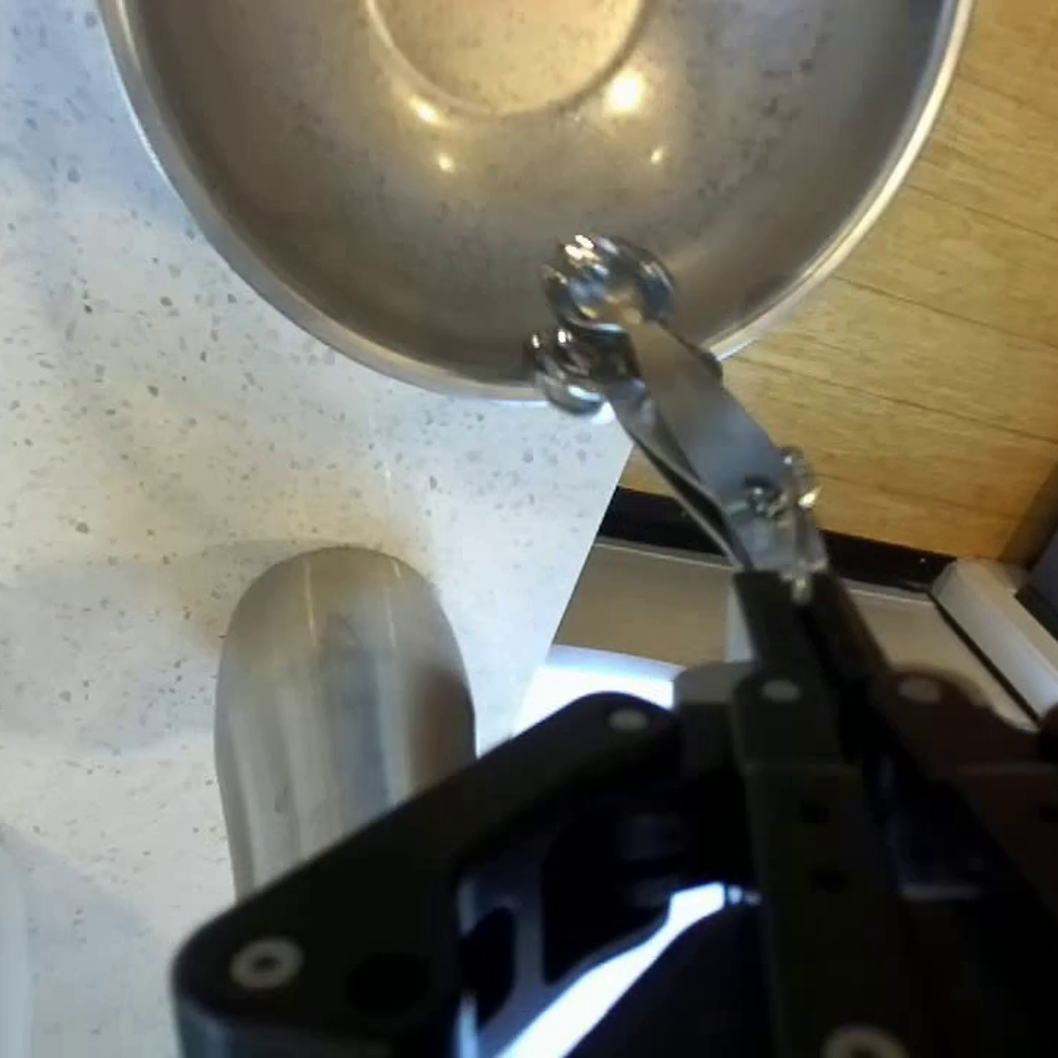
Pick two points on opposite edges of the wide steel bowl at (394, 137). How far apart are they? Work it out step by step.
Actual span: about 17.4 cm
Opposite edges: (184, 199), (888, 199)
Span in pixels = 888 - 184 = 704 px
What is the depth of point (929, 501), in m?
1.673
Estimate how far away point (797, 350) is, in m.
1.468
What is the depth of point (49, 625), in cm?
36.9
